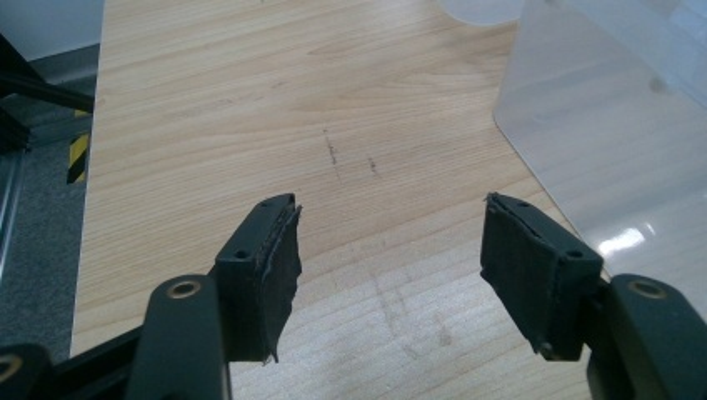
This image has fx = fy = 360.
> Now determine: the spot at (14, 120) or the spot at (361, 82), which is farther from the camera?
That would be the spot at (14, 120).
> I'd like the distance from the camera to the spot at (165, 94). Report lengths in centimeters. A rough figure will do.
The camera is 26 cm from the spot at (165, 94).
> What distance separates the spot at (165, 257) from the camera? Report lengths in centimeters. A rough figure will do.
Its depth is about 19 cm.
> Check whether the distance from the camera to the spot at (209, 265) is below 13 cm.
No.
